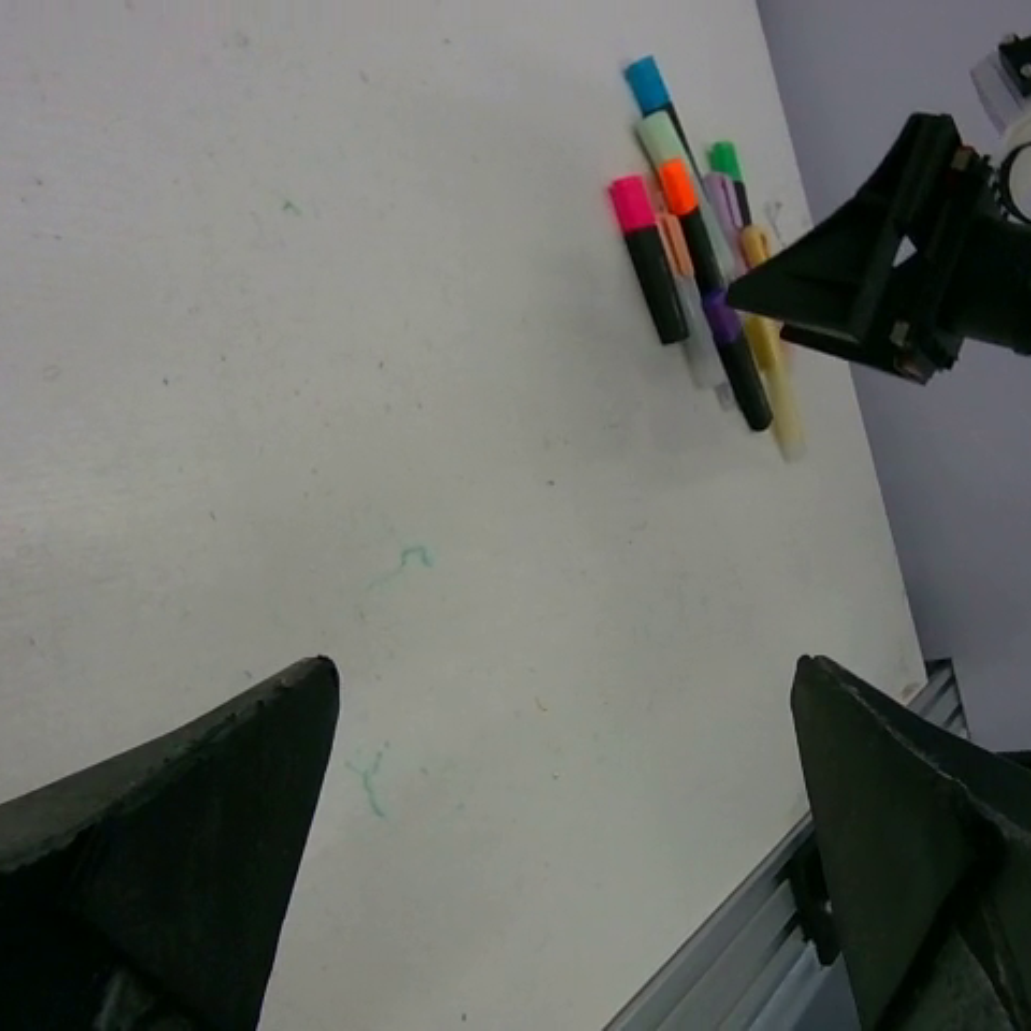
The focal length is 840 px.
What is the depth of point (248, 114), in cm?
32.4
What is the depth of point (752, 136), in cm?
72.5
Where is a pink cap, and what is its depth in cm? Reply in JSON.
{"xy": [630, 192], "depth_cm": 51.6}
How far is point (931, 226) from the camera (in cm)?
38.4
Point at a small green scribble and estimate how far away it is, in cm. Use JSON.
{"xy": [419, 553], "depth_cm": 34.9}
